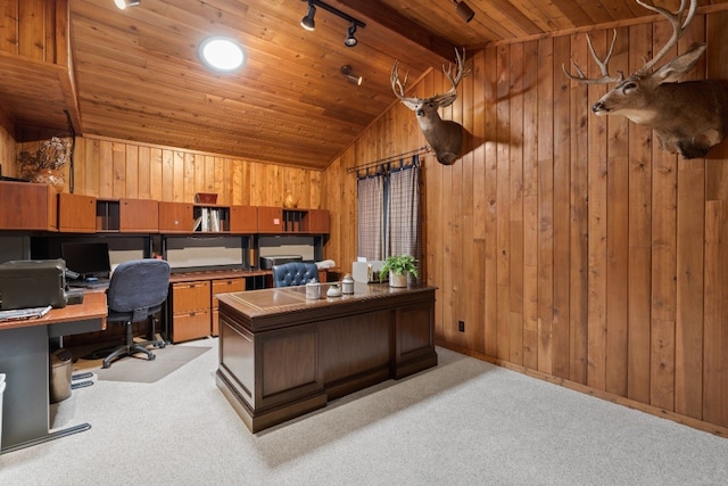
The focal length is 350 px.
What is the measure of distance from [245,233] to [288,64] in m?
2.33

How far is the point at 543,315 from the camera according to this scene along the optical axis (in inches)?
125

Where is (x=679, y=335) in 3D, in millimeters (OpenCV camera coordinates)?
(2229, 651, 2445)

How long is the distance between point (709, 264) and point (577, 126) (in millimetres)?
1372

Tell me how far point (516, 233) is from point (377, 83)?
2439 mm

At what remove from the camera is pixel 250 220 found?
15.9 feet

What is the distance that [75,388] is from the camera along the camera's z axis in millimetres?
2881

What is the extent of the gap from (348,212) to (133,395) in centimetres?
352

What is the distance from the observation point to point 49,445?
2.12 metres

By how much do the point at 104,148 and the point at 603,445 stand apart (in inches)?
216

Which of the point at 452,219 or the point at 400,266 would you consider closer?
the point at 400,266

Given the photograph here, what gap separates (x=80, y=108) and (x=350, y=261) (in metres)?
3.67

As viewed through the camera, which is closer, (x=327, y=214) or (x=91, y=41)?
(x=91, y=41)

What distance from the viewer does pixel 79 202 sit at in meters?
3.58

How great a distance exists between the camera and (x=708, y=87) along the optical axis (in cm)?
223

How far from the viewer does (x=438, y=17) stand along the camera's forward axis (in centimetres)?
316

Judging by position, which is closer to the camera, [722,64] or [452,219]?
[722,64]

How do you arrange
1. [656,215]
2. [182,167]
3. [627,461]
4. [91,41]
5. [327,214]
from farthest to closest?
[327,214], [182,167], [91,41], [656,215], [627,461]

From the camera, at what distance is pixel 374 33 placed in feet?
11.3

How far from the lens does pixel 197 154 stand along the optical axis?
4.69 meters

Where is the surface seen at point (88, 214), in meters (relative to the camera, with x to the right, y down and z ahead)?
(-2.91, -0.30, 3.66)

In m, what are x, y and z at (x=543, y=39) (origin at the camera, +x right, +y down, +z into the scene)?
(1.62, -1.84, 3.13)

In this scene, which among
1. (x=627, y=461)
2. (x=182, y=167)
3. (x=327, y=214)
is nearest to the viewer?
(x=627, y=461)
